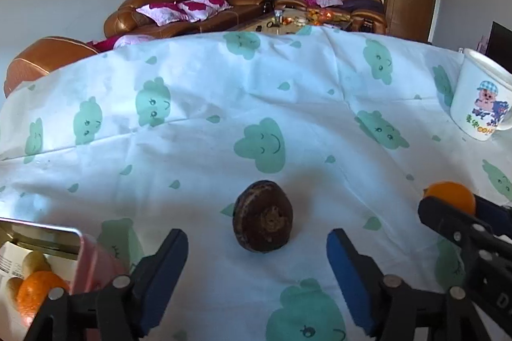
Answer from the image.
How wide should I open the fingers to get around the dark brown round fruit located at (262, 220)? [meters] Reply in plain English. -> Edge to edge, the dark brown round fruit located at (262, 220) spans 0.036 meters.
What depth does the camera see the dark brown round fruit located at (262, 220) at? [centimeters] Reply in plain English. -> In camera coordinates, the dark brown round fruit located at (262, 220) has a depth of 13.7 centimeters.
